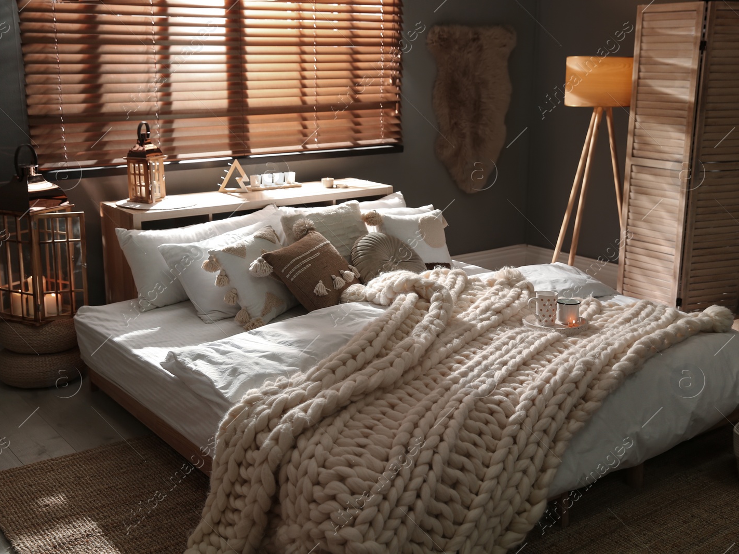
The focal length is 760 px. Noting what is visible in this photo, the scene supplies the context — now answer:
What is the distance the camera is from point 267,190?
3.91 meters

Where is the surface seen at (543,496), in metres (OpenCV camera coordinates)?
(0.46, 0.58, 2.01)

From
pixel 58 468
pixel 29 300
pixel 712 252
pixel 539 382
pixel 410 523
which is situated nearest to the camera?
pixel 410 523

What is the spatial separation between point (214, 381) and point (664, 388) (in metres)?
1.40

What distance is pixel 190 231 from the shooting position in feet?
11.2

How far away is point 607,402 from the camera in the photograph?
89.6 inches

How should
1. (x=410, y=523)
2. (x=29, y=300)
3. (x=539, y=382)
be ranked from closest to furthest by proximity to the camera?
(x=410, y=523), (x=539, y=382), (x=29, y=300)

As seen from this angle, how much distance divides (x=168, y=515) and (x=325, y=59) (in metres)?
2.77

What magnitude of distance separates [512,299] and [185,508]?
1.36 meters

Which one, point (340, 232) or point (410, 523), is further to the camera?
point (340, 232)

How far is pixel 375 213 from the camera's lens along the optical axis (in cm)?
355

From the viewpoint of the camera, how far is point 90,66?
139 inches

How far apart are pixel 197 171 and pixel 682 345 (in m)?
2.51

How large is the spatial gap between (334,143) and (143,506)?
8.40 ft

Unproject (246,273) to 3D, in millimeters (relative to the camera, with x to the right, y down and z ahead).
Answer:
(-497, -15, 3081)

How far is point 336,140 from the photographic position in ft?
14.6

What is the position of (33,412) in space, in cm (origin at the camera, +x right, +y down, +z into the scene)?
(-140, 56, 316)

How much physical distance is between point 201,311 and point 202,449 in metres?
0.87

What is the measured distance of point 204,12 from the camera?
3802 millimetres

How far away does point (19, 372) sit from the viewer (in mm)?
3334

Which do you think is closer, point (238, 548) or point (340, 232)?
point (238, 548)

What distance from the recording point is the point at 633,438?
226 cm

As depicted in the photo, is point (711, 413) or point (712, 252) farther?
point (712, 252)
